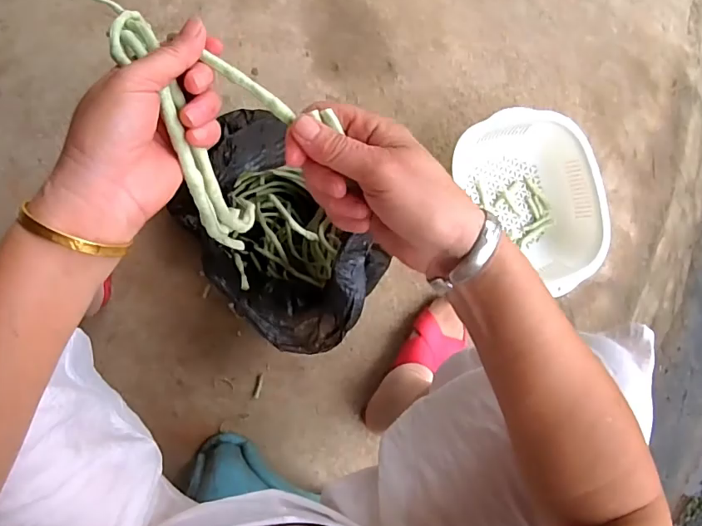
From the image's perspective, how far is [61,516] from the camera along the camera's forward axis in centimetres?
29.1

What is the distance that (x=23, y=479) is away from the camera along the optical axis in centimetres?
27.0

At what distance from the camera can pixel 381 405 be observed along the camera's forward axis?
709 mm

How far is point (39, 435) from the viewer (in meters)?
0.288

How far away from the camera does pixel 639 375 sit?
0.354 m

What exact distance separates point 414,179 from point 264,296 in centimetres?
42.2

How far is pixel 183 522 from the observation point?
349mm

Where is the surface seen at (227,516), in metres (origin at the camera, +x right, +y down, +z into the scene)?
(-0.092, 0.196, 0.353)

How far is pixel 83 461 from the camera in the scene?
0.322 meters

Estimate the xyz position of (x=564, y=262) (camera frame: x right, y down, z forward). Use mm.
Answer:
(358, -15, 807)

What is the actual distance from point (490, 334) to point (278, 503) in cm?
22.2

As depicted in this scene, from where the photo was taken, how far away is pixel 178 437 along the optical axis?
0.711 metres

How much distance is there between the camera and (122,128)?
0.224m

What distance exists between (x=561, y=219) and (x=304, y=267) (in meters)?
0.433

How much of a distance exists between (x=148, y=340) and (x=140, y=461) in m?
0.328

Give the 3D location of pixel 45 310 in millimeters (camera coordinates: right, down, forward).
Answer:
(-146, 19, 215)

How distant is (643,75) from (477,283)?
89.7 centimetres
